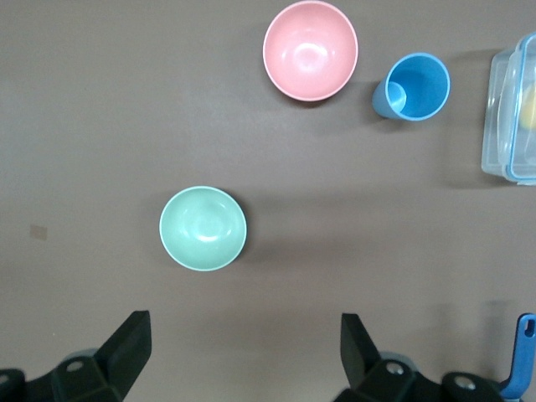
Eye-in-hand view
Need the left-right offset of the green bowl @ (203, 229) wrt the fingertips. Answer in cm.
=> left: 9.8 cm
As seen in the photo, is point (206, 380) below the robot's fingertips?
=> yes
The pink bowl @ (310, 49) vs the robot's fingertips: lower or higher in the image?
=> higher
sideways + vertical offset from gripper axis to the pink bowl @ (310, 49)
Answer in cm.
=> right: 7.6 cm and up: 25.3 cm
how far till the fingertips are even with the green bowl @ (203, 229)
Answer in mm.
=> 387 mm
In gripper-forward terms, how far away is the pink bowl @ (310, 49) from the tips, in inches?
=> 14.2 in
